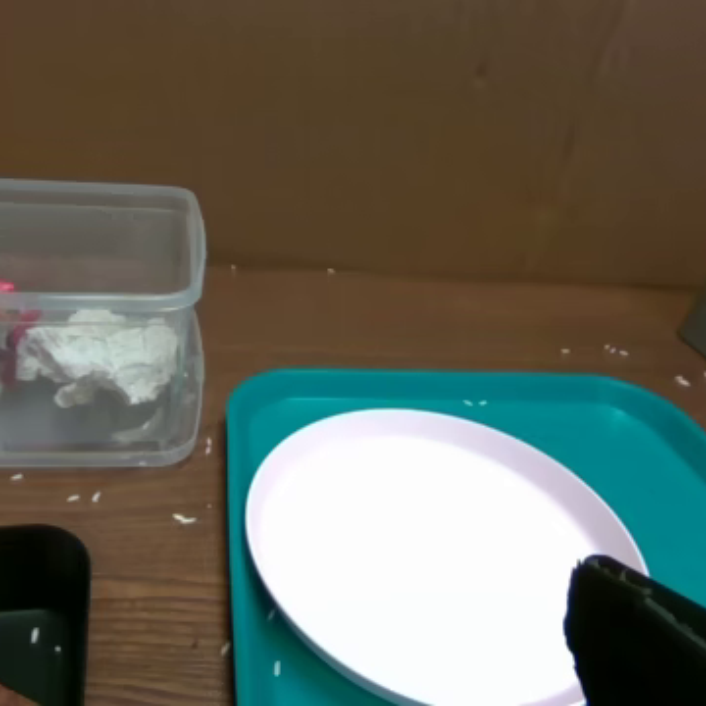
Does the end effector need a leftward or rightward shift to align with the white plate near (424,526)? Answer: Hmm, right.
If the hand keeps moving straight where it points, how far until the fingertips are level with the black tray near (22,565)? Answer: Something like 0.124 m.
After a 0.4 m push forward along its pointing axis, is the end effector still shy of the white plate? Answer: Nope
